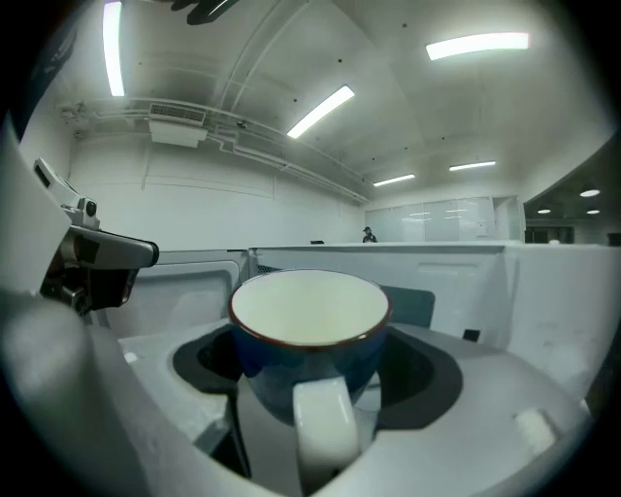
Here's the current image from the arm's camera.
Estimate the distance between the camera and the spot at pixel (x=184, y=256). I need it in m. Digits only.
0.21
Is the distance from the camera to the spot at pixel (x=203, y=133) smaller than the distance from the camera to the spot at pixel (x=240, y=263)? Write 1 for yes and 0 for no.
0
Need to know the nearer one: the spot at pixel (x=398, y=183) or the spot at pixel (x=272, y=210).
spot at pixel (x=272, y=210)
Okay, the spot at pixel (x=209, y=188) versus the spot at pixel (x=305, y=199): which one's closer to the camera?
spot at pixel (x=209, y=188)
How much distance lies between the spot at pixel (x=240, y=263) and the spot at pixel (x=203, y=133), point to point in m? Digits only.
3.11
Now find how far the spot at pixel (x=398, y=183) is from the spot at pixel (x=209, y=188). I need it in m. Digits only.
6.22
